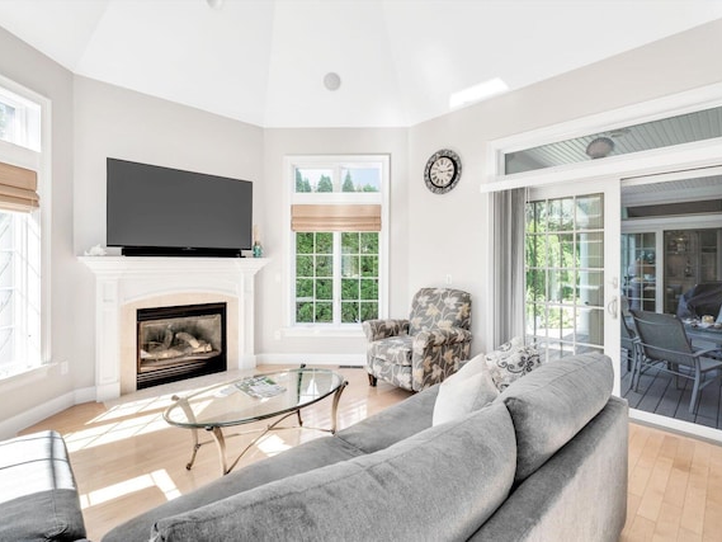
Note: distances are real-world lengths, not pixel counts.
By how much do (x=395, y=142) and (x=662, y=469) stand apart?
3.87 m

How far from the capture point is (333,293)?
4.80 metres

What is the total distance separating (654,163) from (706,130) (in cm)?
38

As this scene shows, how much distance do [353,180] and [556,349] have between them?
9.60ft

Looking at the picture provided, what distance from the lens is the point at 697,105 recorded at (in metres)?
2.68

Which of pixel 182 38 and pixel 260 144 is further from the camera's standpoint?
pixel 260 144

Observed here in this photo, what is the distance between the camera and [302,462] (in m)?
1.52

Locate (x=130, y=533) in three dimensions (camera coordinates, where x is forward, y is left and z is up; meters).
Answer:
(1.13, 0.69, -0.78)

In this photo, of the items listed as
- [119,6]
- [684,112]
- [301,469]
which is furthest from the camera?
[119,6]

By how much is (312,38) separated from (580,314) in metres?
3.81

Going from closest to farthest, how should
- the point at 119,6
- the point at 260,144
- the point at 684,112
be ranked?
the point at 684,112, the point at 119,6, the point at 260,144

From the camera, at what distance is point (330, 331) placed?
4699 mm

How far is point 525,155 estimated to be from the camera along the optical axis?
3684mm

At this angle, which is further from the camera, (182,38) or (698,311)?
(182,38)

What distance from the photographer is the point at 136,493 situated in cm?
211

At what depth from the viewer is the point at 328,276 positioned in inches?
189

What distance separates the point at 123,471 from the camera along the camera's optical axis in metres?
2.32

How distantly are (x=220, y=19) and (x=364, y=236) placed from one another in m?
2.68

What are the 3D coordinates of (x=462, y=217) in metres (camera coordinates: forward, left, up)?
(4.06, -1.09, 0.57)

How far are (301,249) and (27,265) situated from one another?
8.58 ft

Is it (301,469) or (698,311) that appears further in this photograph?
(698,311)

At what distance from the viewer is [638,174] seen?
2.97 m

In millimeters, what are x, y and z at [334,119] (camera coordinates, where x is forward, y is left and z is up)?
(4574, 320, 1821)
